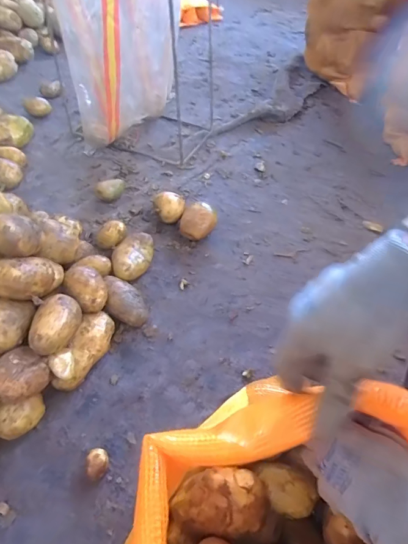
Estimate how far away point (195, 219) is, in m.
0.714
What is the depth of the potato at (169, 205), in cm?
76.1
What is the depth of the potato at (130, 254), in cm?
68.1
